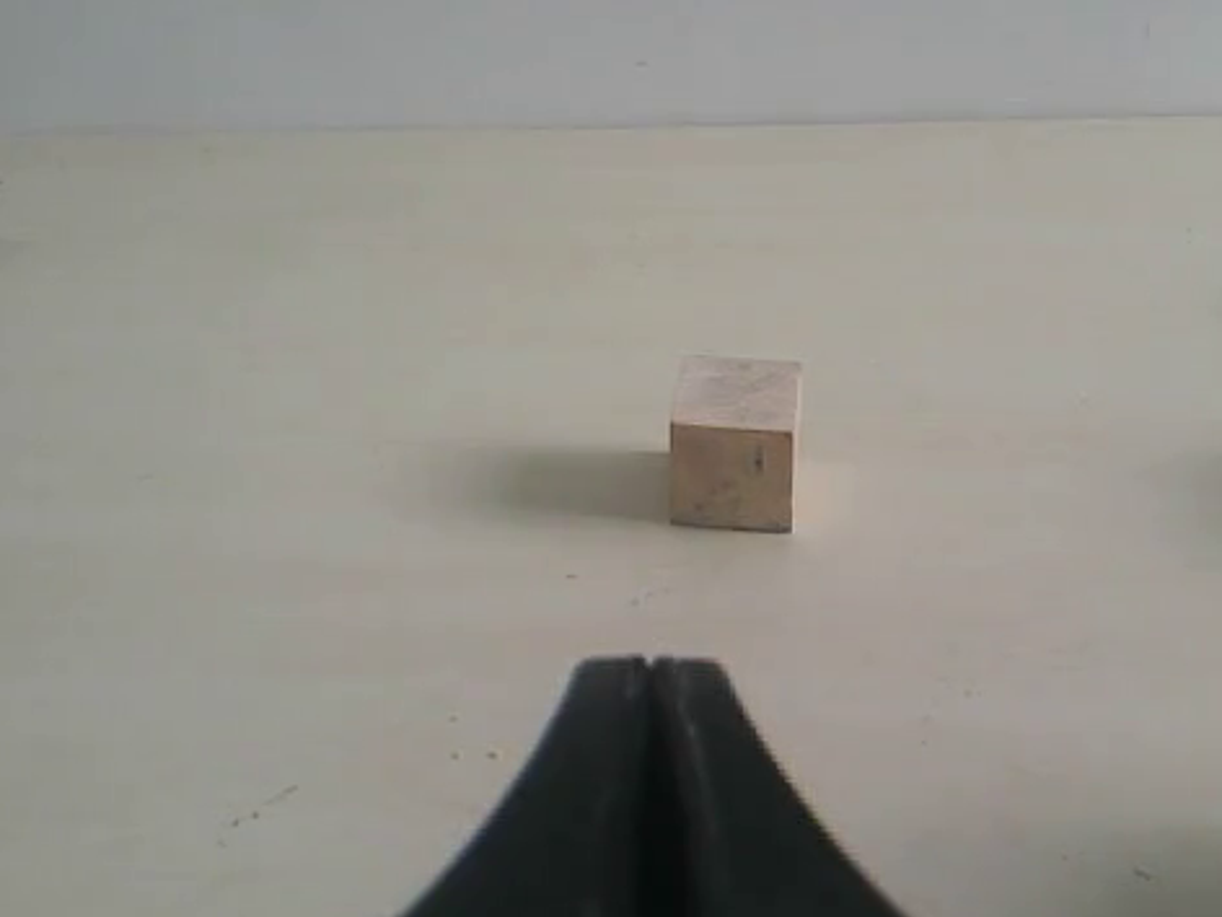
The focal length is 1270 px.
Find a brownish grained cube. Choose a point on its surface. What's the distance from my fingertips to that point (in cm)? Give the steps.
Where the fingertips would meet: pixel (665, 754), depth ~ 12.0 cm
Brownish grained cube: pixel (736, 413), depth ~ 37.9 cm
Ahead = object depth - fingertip depth = 37.9 - 12.0 = 25.9 cm
Right of the fingertips ~ 2.5 cm
Down from the fingertips ~ -3.2 cm
Total distance = sqrt(ahead**2 + right**2 + down**2) = sqrt(25.9**2 + 2.5**2 + (-3.2)**2) = 26.2 cm
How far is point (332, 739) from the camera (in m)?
0.334
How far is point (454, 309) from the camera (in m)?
0.510
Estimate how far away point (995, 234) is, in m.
0.543
